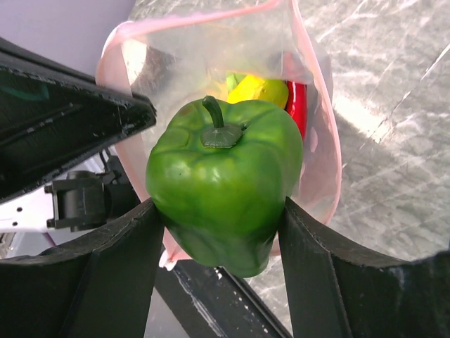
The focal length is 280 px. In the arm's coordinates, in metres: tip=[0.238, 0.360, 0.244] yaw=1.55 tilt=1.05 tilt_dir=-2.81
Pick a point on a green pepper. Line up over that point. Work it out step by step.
Green pepper: pixel (222, 176)
Going straight down, the gripper lands at: (220, 201)
Error right in the picture ≈ 0.025 m
Error up in the picture ≈ 0.013 m
Picture right, in the arm's axes = (cos(yaw), sin(yaw)) = (cos(1.55), sin(1.55)) = (0.021, 1.000)
Picture up, in the arm's axes = (-sin(yaw), cos(yaw)) = (-1.000, 0.021)
Move = error right × picture right + error up × picture up = 0.025 × (0.021, 1.000) + 0.013 × (-1.000, 0.021) = (-0.012, 0.025) m
New position = tip + move = (0.238, 0.360) + (-0.012, 0.025) = (0.226, 0.385) m
Distance to move = √((-0.012)² + 0.025²) = 0.028 m
Lined up already (within 0.02 m)? 0.028 ≥ 0.02, so no
